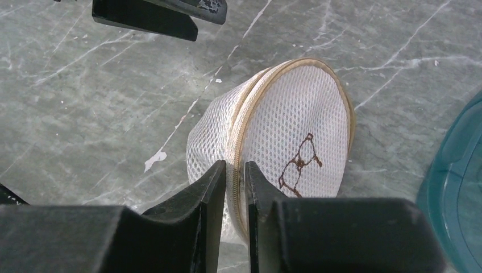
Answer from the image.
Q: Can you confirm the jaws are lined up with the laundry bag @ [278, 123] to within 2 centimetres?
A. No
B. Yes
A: A
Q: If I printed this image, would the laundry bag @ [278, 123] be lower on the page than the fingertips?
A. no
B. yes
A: A
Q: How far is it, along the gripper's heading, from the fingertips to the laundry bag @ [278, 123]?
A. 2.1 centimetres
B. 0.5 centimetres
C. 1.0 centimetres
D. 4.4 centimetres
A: D
